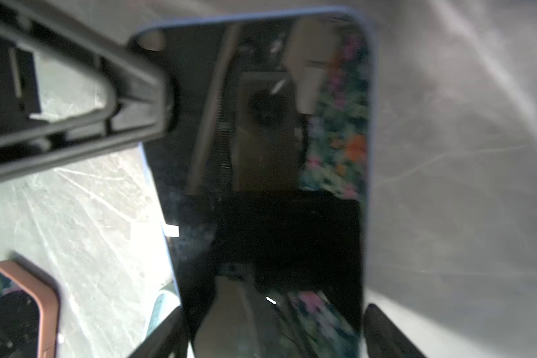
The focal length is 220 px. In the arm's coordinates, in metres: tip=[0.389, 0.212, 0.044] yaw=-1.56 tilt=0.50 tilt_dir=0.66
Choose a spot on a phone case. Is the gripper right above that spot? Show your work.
Phone case: pixel (34, 287)
Where the gripper would land: (288, 281)
Offset right in the picture ≈ -0.208 m
Offset up in the picture ≈ -0.030 m
Picture right, in the arm's axes = (cos(yaw), sin(yaw)) = (cos(-1.56), sin(-1.56)) = (0.011, -1.000)
Picture up, in the arm's axes = (-sin(yaw), cos(yaw)) = (1.000, 0.011)
Move = offset right * picture right + offset up * picture up = -0.208 * (0.011, -1.000) + (-0.030) * (1.000, 0.011) = (-0.032, 0.208) m
New position = tip + move = (0.389, 0.212) + (-0.032, 0.208) = (0.357, 0.420) m
Distance to move = sqrt((-0.032)^2 + 0.208^2) = 0.210 m
Lined up (within 0.02 m)? 0.210 >= 0.02, so no
